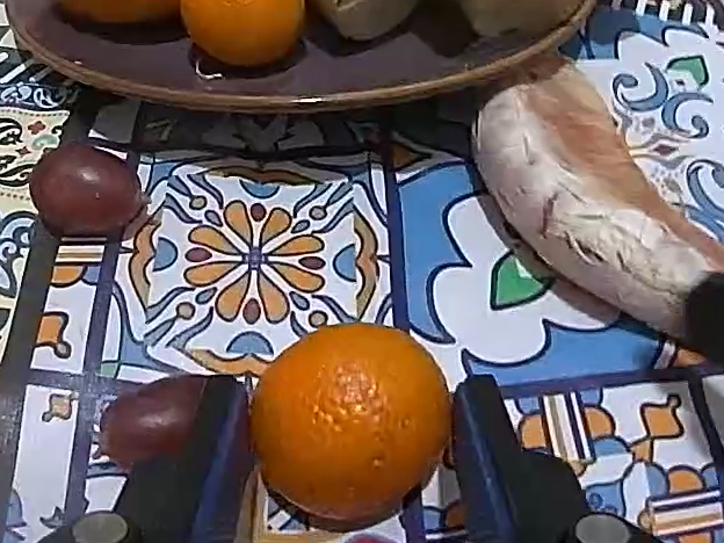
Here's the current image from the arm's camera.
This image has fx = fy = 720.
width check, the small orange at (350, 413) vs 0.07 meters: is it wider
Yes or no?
no
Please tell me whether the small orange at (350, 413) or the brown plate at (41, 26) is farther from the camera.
Looks like the brown plate.
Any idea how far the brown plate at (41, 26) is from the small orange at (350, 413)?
About 15.0 centimeters apart.
